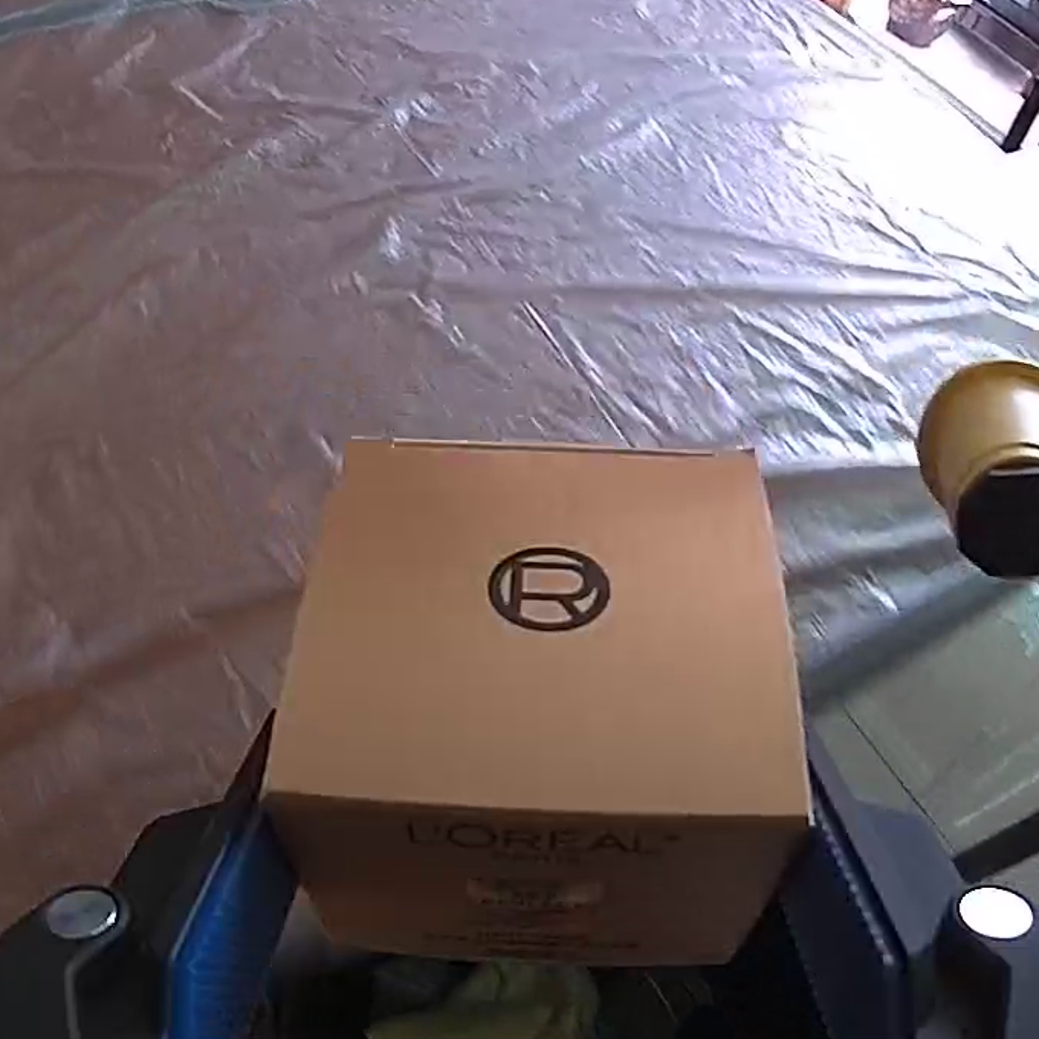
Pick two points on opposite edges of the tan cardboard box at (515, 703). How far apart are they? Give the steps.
True size: about 5.5 cm
Opposite edges: (279, 697), (802, 712)
Size in pixels = sqrt((802 - 279)^2 + (712 - 697)^2) = 523 px
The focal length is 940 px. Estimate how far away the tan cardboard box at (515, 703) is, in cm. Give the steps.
Distance from the camera = focal length * true size / size in pixels = 940 * 5.5 / 523 = 9.9 cm
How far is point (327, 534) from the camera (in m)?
0.110
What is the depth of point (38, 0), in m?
0.349
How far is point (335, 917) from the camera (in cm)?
11.3
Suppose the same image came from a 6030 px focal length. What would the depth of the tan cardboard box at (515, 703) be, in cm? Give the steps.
Distance from the camera = focal length * true size / size in pixels = 6030 * 5.5 / 523 = 63.4 cm
